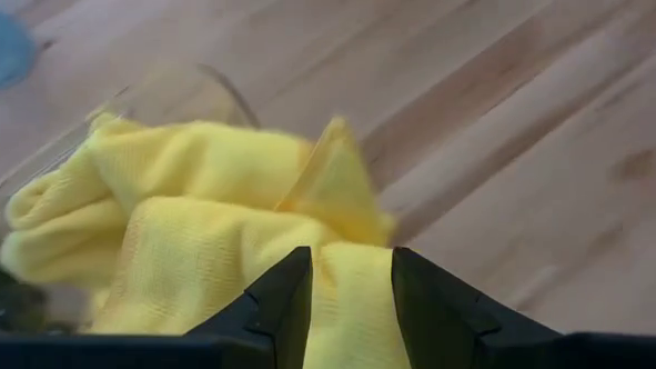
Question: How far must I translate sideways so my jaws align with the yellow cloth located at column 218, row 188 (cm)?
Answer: left by 6.6 centimeters

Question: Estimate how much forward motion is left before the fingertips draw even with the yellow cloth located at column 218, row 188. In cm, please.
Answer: 8.4 centimeters

